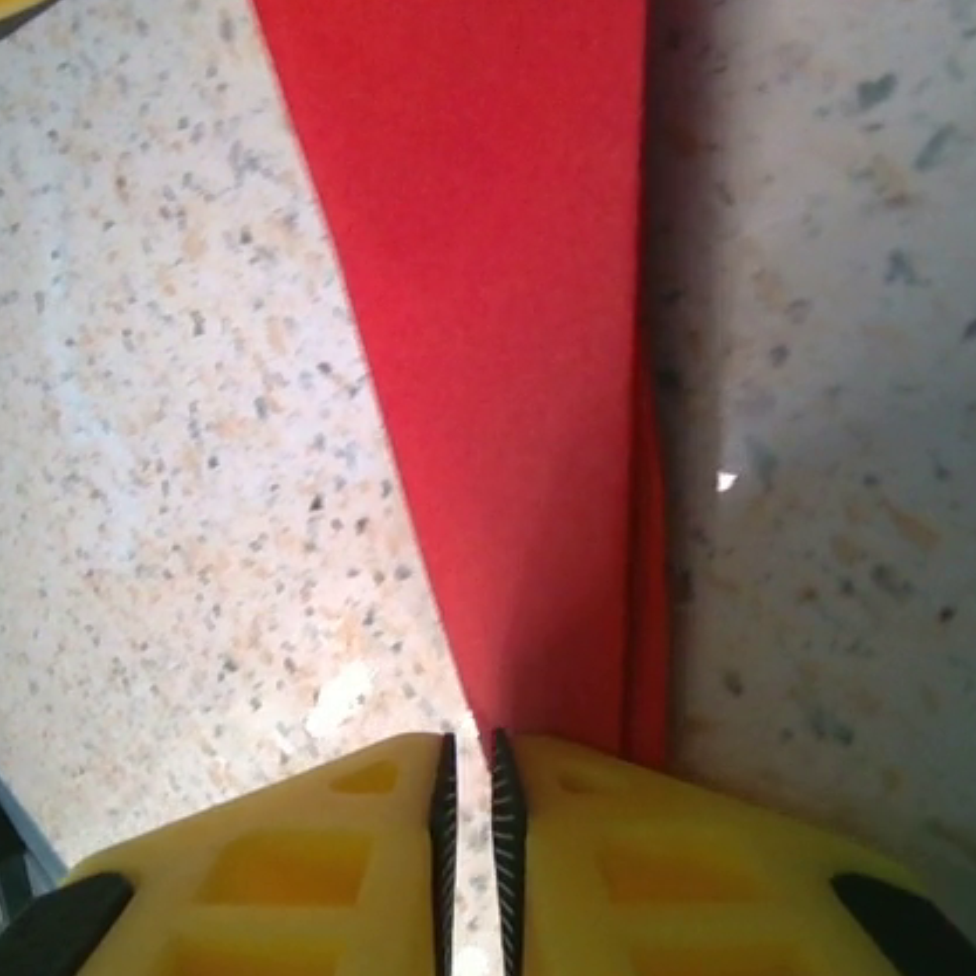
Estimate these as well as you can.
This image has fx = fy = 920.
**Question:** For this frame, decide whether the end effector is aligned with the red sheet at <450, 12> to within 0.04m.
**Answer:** no

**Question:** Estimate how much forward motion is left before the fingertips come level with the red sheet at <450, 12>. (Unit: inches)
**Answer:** 0.4in ahead.

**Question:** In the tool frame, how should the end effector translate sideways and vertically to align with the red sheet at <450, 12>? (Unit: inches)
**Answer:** It's 0.1in to the left and 2.8in up.

